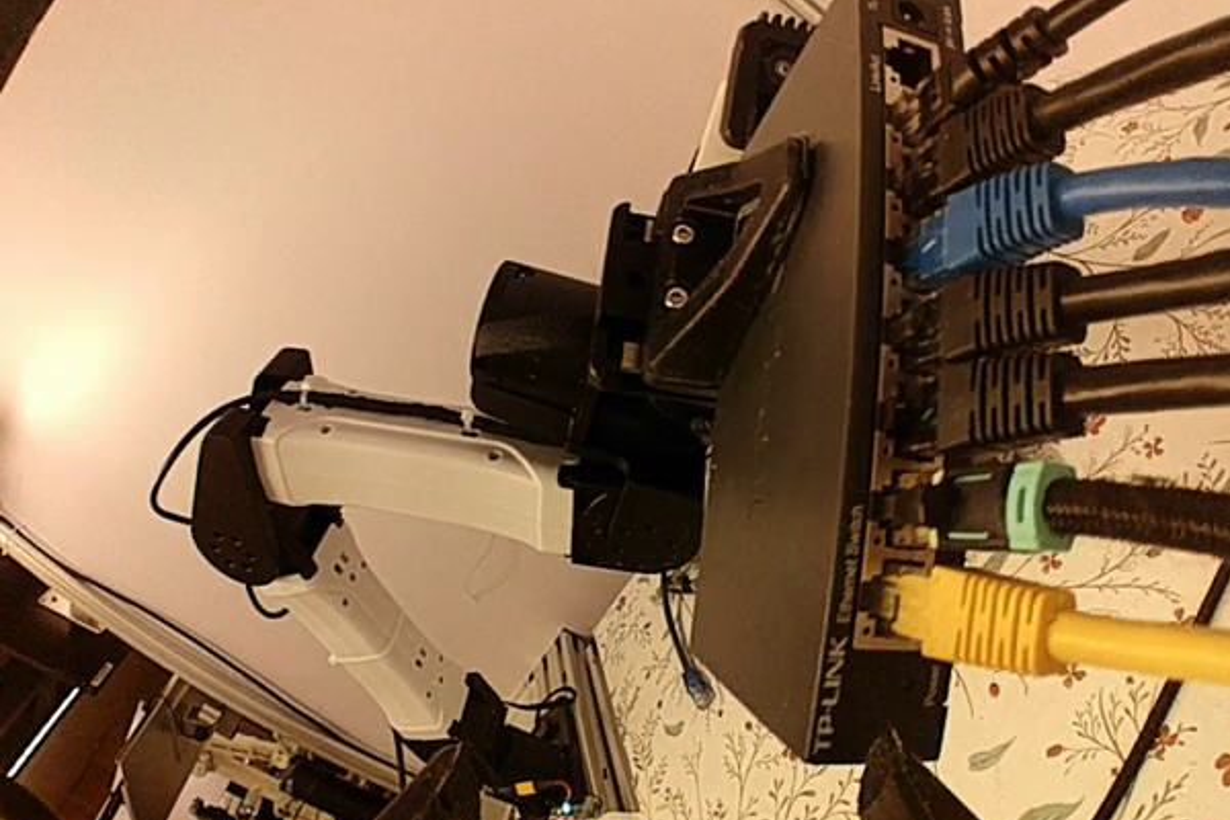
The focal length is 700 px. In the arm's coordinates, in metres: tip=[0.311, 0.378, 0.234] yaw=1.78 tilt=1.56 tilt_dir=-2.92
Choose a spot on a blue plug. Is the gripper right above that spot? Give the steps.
Blue plug: at (985, 230)
Spot straight below the gripper: below the picture
Gap right in the picture ≈ 0.086 m
Gap up in the picture ≈ 0.034 m
Picture right, in the arm's axes = (cos(yaw), sin(yaw)) = (cos(1.78), sin(1.78)) = (-0.208, 0.978)
Picture up, in the arm's axes = (-sin(yaw), cos(yaw)) = (-0.978, -0.208)
Move = gap right × picture right + gap up × picture up = 0.086 × (-0.208, 0.978) + 0.034 × (-0.978, -0.208) = (-0.051, 0.077) m
Target = tip + move = (0.311, 0.378) + (-0.051, 0.077) = (0.260, 0.455) m
Distance to move = √((-0.051)² + 0.077²) = 0.092 m
Lined up (within 0.02 m)? 0.092 ≥ 0.02, so no
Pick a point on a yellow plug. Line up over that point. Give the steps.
Yellow plug: at (964, 620)
Spot straight below the gripper: below the picture
Gap right in the picture ≈ 0.046 m
Gap up in the picture ≈ 0.003 m
Picture right, in the arm's axes = (cos(yaw), sin(yaw)) = (cos(1.78), sin(1.78)) = (-0.208, 0.978)
Picture up, in the arm's axes = (-sin(yaw), cos(yaw)) = (-0.978, -0.208)
Move = gap right × picture right + gap up × picture up = 0.046 × (-0.208, 0.978) + 0.003 × (-0.978, -0.208) = (-0.013, 0.044) m
Target = tip + move = (0.311, 0.378) + (-0.013, 0.044) = (0.298, 0.422) m
Distance to move = √((-0.013)² + 0.044²) = 0.046 m
Lined up already (within 0.02 m)? 0.046 ≥ 0.02, so no
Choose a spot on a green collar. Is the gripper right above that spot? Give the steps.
Green collar: at (1015, 509)
Spot straight below the gripper: below the picture
Gap right in the picture ≈ 0.061 m
Gap up in the picture ≈ 0.004 m
Picture right, in the arm's axes = (cos(yaw), sin(yaw)) = (cos(1.78), sin(1.78)) = (-0.208, 0.978)
Picture up, in the arm's axes = (-sin(yaw), cos(yaw)) = (-0.978, -0.208)
Move = gap right × picture right + gap up × picture up = 0.061 × (-0.208, 0.978) + 0.004 × (-0.978, -0.208) = (-0.017, 0.059) m
Target = tip + move = (0.311, 0.378) + (-0.017, 0.059) = (0.294, 0.437) m
Distance to move = √((-0.017)² + 0.059²) = 0.061 m
Lined up (within 0.02 m)? 0.061 ≥ 0.02, so no
